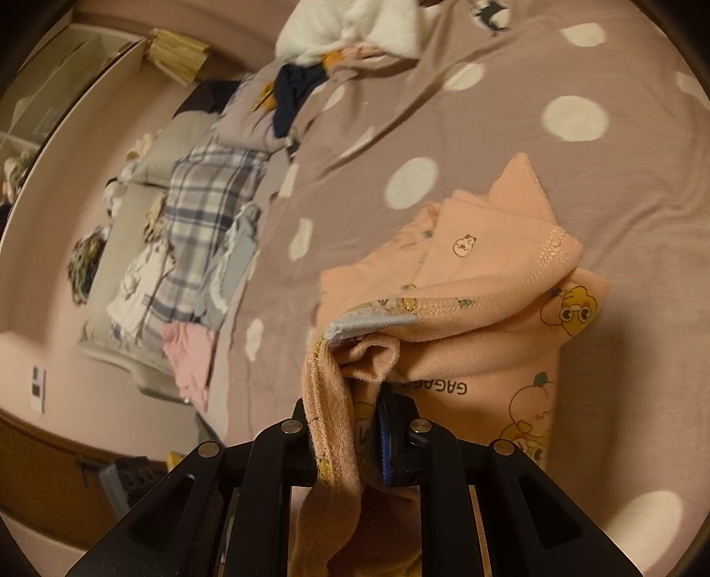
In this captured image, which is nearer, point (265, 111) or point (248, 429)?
point (248, 429)

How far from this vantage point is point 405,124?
0.304 meters

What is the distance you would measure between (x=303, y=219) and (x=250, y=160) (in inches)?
21.13

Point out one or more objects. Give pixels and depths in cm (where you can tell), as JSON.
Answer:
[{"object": "garment", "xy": [488, 310]}, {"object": "plaid cloth", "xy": [208, 199], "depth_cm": 66.3}]

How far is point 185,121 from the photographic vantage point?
0.843 metres

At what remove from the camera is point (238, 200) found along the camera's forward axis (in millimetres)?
696

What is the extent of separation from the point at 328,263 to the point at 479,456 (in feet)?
0.924

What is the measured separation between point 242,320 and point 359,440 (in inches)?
17.81

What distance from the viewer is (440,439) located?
72 millimetres

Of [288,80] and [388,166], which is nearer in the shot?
[388,166]

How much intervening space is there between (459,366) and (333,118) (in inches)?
18.38

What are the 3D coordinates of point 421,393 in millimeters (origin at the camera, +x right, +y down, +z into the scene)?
(33, 43, 126)

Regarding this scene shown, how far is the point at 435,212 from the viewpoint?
8.57 inches

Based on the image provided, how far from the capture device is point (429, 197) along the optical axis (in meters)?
0.237

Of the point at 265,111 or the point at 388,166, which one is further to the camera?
the point at 265,111

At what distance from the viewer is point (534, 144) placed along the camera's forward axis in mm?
163

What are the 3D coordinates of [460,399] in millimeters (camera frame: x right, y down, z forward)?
(52, 46, 122)

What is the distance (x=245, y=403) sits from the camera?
1.258 feet
